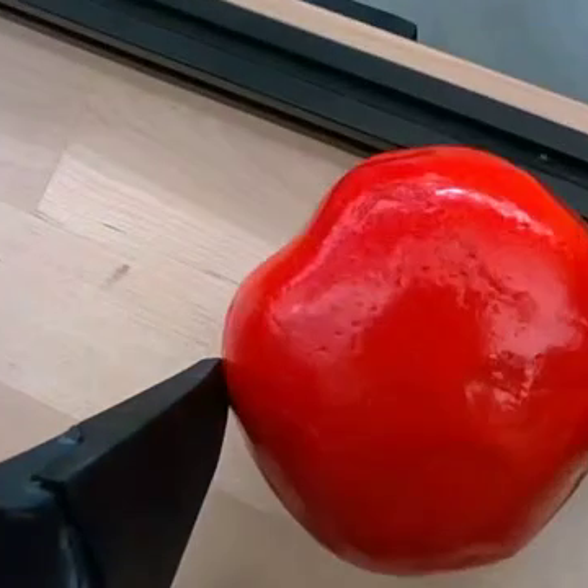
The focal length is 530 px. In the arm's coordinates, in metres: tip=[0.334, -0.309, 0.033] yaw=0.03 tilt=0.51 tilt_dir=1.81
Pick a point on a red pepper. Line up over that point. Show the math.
Red pepper: pixel (433, 325)
Going straight down, the gripper lands at: (421, 384)
Offset right in the picture ≈ 0.002 m
Offset up in the picture ≈ 0.010 m
Picture right, in the arm's axes = (cos(yaw), sin(yaw)) = (cos(0.03), sin(0.03)) = (1.000, 0.030)
Picture up, in the arm's axes = (-sin(yaw), cos(yaw)) = (-0.030, 1.000)
Move = offset right * picture right + offset up * picture up = 0.002 * (1.000, 0.030) + 0.010 * (-0.030, 1.000) = (0.002, 0.010) m
Goal = tip + move = (0.334, -0.309) + (0.002, 0.010) = (0.336, -0.299) m
Distance to move = sqrt(0.002^2 + 0.010^2) = 0.010 m
Already lined up (within 0.02 m)? 0.010 < 0.02, so yes
